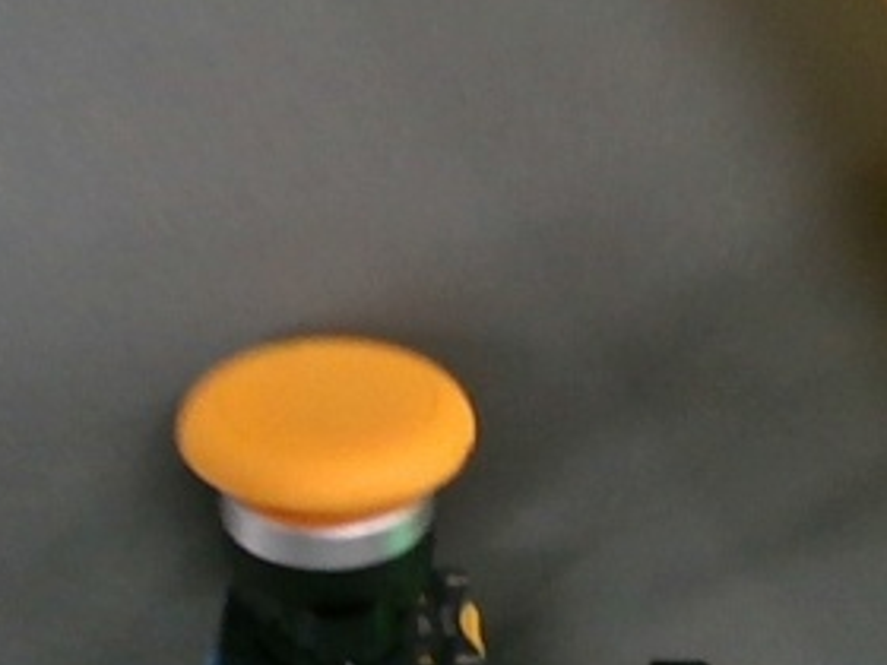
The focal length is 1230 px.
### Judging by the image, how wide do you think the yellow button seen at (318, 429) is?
Around 1.6 inches.

